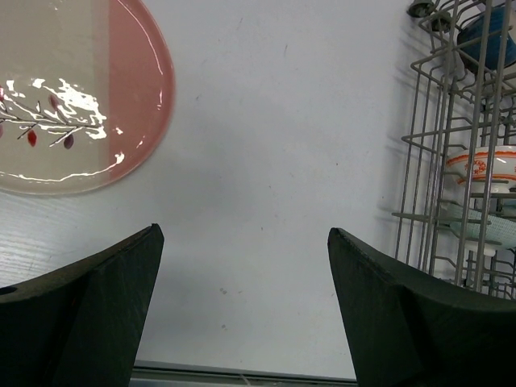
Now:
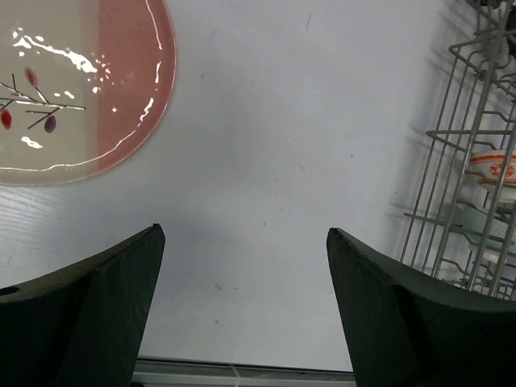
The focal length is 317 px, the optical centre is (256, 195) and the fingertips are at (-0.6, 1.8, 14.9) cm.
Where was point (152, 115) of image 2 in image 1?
[155, 132]
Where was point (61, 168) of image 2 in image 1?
[77, 177]
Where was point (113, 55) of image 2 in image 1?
[121, 84]
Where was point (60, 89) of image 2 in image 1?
[77, 114]
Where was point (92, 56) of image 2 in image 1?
[104, 87]
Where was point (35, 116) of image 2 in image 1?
[55, 135]
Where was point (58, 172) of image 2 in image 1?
[74, 181]
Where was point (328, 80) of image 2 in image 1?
[308, 97]
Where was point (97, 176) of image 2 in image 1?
[108, 185]
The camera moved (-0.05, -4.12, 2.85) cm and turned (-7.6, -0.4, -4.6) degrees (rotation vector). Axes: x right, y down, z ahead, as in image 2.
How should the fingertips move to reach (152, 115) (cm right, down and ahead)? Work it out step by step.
Same point in image 1: (155, 132)
Lens distortion: small
With the camera's turn undone = (155, 132) rotated by (7.6, 0.4, 4.6) degrees = (161, 79)
Disparity in y = 79 - 115 = -36 px
Pixels from centre = 79 - 195 = -116 px
Depth = (focal length · move down - pixels from centre · move ahead) / disparity = (317 · (-4.12) - (-116) · 2.85) / (-36) = (-1306.04 - (-330.6)) / (-36) = -975.44 / (-36) = 27.1 cm
Right of the camera ≈ -9.1 cm
Down from the camera ≈ -6.9 cm
Offset = (right, down, depth) - fingertips = (-9.1, -6.9, 27.1) - (-0.6, 1.8, 14.9) = (-8.5, -8.7, 12.2) cm
If I closed now, would that point be between the fingertips? no
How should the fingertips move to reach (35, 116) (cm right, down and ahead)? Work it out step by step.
Same point in image 1: (55, 135)
Lens distortion: small
With the camera's turn undone = (55, 135) rotated by (7.6, 0.4, 4.6) degrees = (58, 74)
Disparity in y = 74 - 116 = -42 px
Pixels from centre = 74 - 195 = -121 px
Depth = (focal length · move down - pixels from centre · move ahead) / disparity = (317 · (-4.12) - (-121) · 2.85) / (-42) = (-1306.04 - (-344.85)) / (-42) = -961.19 / (-42) = 22.9 cm
Right of the camera ≈ -16.3 cm
Down from the camera ≈ -5.8 cm
Offset = (right, down, depth) - fingertips = (-16.3, -5.8, 22.9) - (-0.6, 1.8, 14.9) = (-15.7, -7.6, 8.0) cm
If I closed now, would that point be between the fingertips? no
